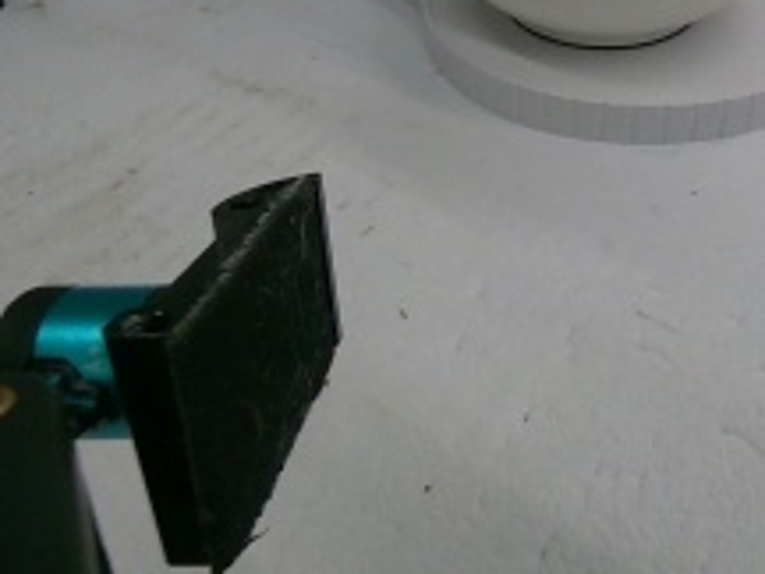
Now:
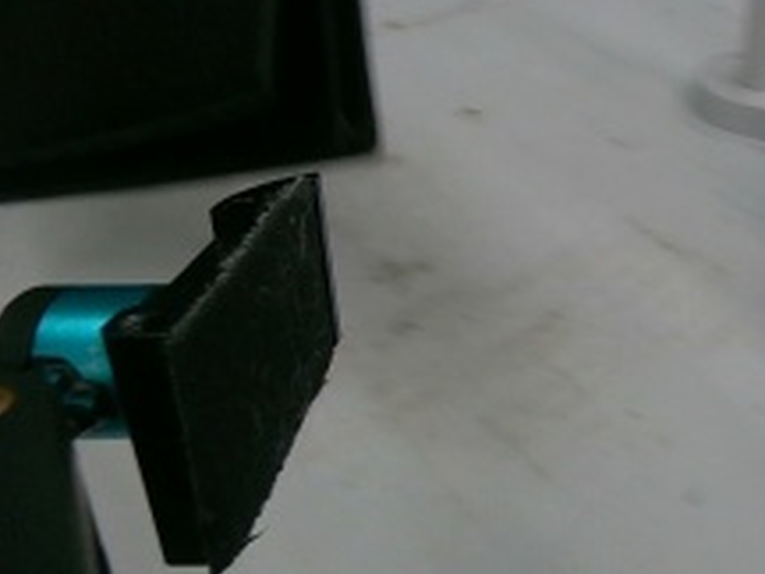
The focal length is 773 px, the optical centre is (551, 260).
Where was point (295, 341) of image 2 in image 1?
on the gripper
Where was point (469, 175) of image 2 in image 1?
[35, 63]
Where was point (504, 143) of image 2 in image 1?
[77, 28]
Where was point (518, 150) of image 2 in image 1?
[94, 32]
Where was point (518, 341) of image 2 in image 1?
[92, 203]
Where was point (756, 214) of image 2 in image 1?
[346, 48]
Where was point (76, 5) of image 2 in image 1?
out of view
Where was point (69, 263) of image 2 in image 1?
out of view
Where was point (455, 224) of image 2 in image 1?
[18, 112]
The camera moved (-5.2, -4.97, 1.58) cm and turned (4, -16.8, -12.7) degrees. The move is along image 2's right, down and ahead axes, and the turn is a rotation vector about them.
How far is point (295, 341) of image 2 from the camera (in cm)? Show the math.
In image 1: it moves with the camera, so can't triangulate
Depth by eye: about 9.7 cm
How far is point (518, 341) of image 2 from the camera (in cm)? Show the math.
In image 1: (92, 203)
Lens distortion: small
With the camera's turn undone = (92, 203) rotated by (-4, 16.8, 12.7) degrees = (374, 196)
Disparity in y = 196 - 341 = -145 px
Pixels from centre = 196 - 260 = -64 px
Depth = (focal length * move down - pixels from centre * move ahead) / disparity = (773 * (-4.97) - (-64) * 1.58) / (-145) = (-3841.81 - (-101.12)) / (-145) = -3740.69 / (-145) = 25.8 cm
